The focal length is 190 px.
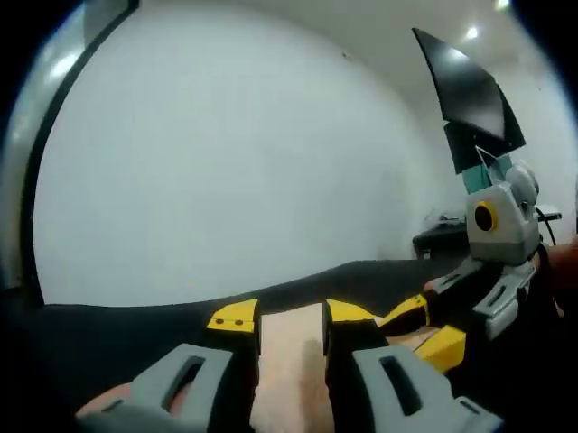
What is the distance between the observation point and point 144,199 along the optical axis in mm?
385

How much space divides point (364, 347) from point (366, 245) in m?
0.84

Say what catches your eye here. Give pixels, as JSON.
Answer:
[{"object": "peach towel", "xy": [291, 361]}]

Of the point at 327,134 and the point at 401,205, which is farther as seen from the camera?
the point at 401,205

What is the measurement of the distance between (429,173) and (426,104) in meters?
0.79

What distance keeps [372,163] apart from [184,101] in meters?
0.92

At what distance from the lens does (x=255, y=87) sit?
615 mm

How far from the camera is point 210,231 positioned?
486mm

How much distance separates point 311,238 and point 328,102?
2.221 feet

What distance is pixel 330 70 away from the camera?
876mm

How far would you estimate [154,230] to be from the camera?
0.40 metres

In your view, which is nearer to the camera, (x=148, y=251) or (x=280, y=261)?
(x=148, y=251)

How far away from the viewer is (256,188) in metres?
0.58

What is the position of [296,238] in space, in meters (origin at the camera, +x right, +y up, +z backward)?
(0.012, -0.069, -0.638)

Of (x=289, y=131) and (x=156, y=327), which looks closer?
(x=156, y=327)

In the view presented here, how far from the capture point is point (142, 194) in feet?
1.26

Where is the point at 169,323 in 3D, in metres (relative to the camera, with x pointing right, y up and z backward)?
(-0.238, -0.203, -0.269)

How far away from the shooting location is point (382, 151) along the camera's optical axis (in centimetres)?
101.7
